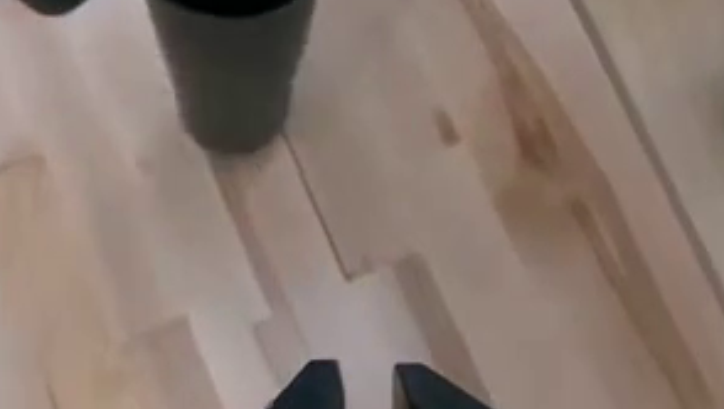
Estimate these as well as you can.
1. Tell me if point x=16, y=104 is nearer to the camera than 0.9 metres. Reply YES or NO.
YES.
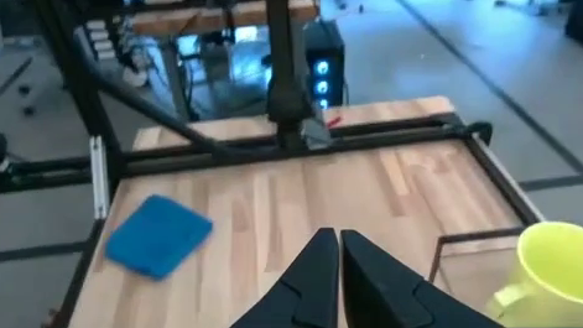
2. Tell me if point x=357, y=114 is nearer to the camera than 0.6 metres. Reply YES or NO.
NO.
